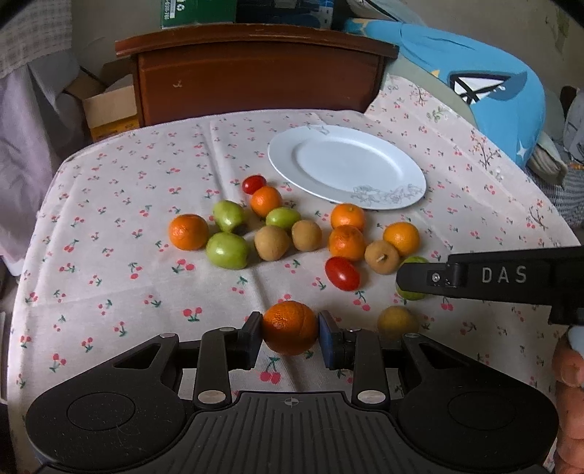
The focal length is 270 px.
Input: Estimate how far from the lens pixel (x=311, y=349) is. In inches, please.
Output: ~6.6 in.
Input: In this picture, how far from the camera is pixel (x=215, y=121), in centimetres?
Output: ~39.4 cm.
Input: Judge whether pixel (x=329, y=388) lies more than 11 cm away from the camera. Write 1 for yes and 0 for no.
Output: 1
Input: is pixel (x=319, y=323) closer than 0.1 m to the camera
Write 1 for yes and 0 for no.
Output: 0
